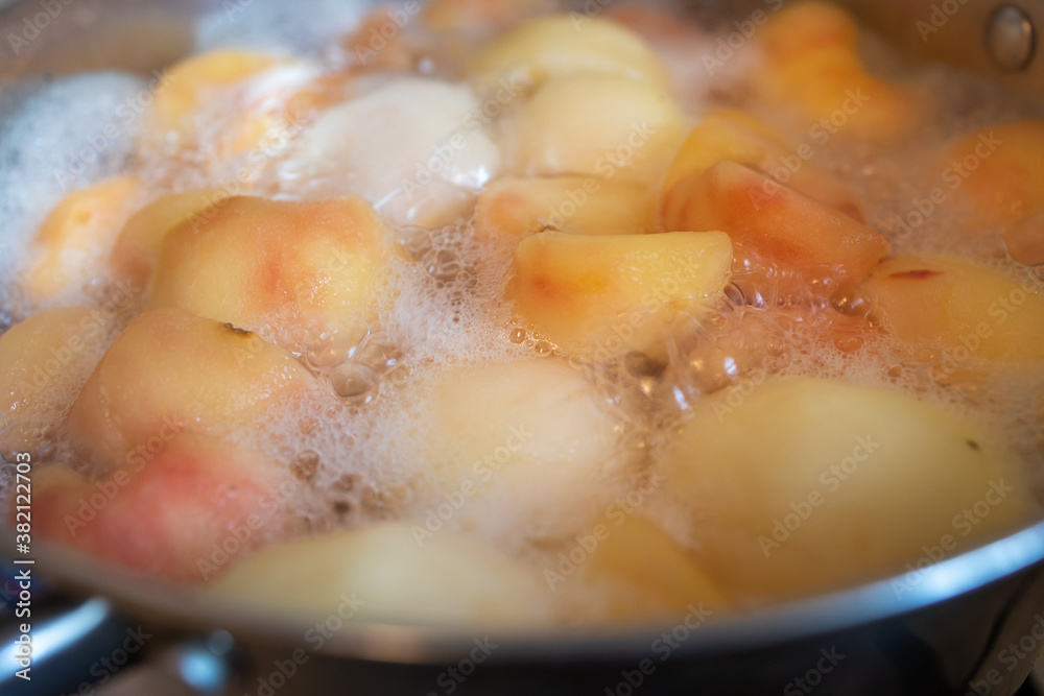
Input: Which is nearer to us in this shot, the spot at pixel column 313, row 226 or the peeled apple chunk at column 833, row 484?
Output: peeled apple chunk at column 833, row 484
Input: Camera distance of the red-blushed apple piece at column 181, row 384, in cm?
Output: 22.5
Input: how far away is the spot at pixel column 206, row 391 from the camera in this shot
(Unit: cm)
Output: 22.6
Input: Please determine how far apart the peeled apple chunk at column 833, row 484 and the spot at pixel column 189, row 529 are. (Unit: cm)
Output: 11.7
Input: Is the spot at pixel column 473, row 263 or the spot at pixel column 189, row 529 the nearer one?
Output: spot at pixel column 189, row 529
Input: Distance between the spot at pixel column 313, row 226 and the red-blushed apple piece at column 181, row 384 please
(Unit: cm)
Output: 4.8
